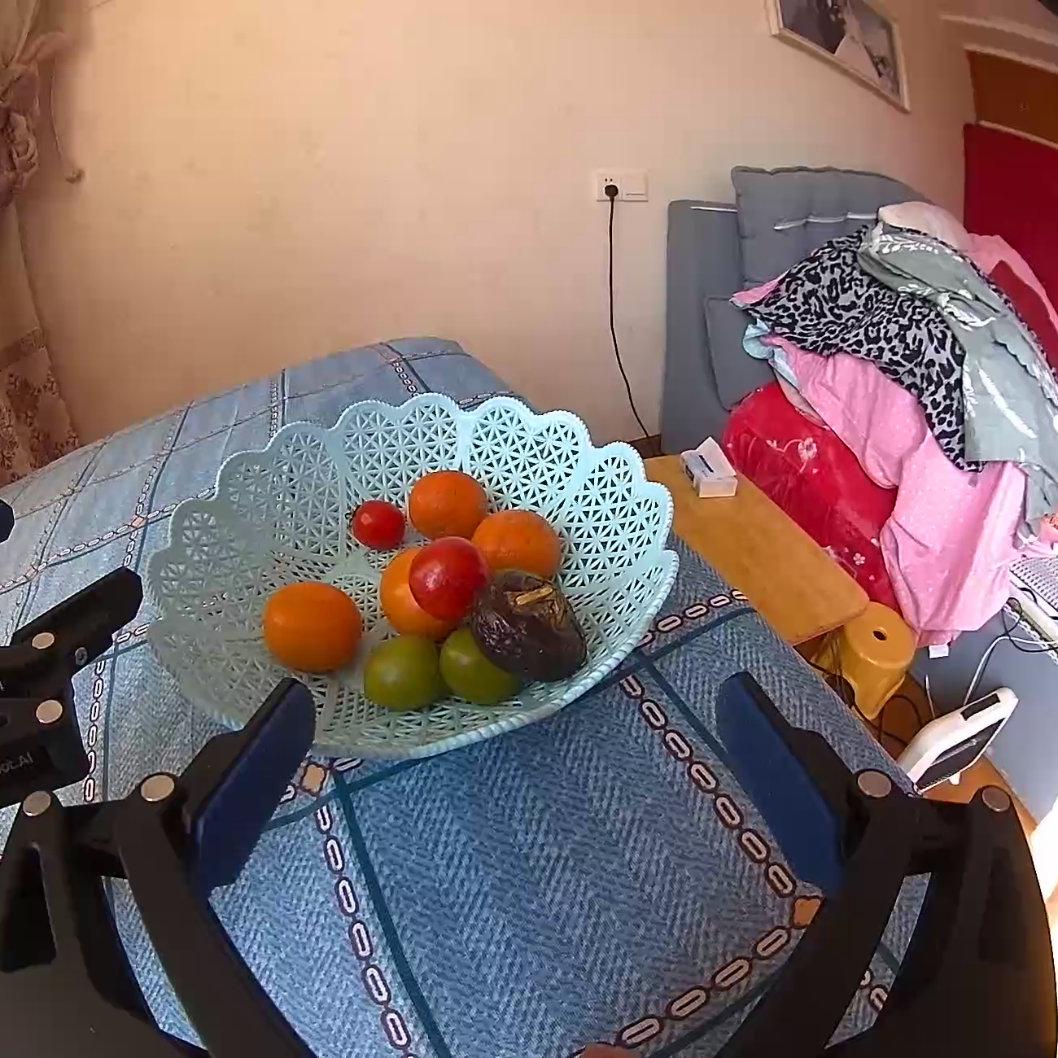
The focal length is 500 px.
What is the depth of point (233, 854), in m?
0.062
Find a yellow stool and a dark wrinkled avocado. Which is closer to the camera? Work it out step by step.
Yellow stool: at (875, 652), depth ≈ 80.8 cm
Dark wrinkled avocado: at (531, 625), depth ≈ 14.6 cm
Depths: 14.6 < 80.8
Answer: dark wrinkled avocado
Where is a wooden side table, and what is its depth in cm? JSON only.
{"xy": [757, 546], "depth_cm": 90.9}
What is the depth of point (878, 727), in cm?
82.2
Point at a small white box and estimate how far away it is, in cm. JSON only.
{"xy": [712, 477], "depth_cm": 101.1}
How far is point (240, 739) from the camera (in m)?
0.076
